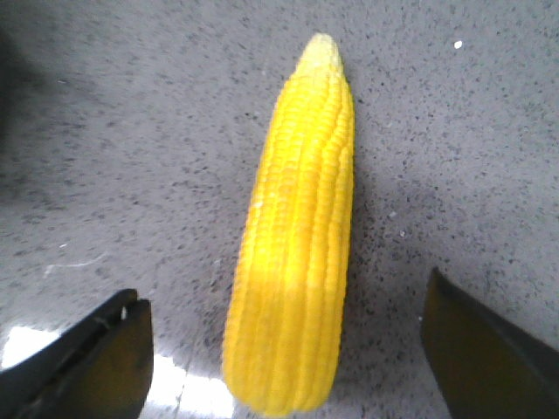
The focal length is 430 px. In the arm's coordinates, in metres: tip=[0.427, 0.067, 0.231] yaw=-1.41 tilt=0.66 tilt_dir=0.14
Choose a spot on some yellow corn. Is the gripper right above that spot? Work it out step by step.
Yellow corn: at (284, 320)
Going straight down, the gripper lands at: (284, 322)
Offset right in the picture ≈ 0.000 m
Offset up in the picture ≈ 0.000 m
Picture right, in the arm's axes = (cos(yaw), sin(yaw)) = (cos(-1.41), sin(-1.41)) = (0.160, -0.987)
Picture up, in the arm's axes = (-sin(yaw), cos(yaw)) = (0.987, 0.160)
Move = offset right * picture right + offset up * picture up = 0.000 * (0.160, -0.987) + 0.000 * (0.987, 0.160) = (0.000, 0.000) m
Goal = tip + move = (0.427, 0.067) + (0.000, 0.000) = (0.427, 0.067) m
Distance to move = sqrt(0.000^2 + 0.000^2) = 0.000 m
Lined up (within 0.02 m)? 0.000 < 0.02, so yes
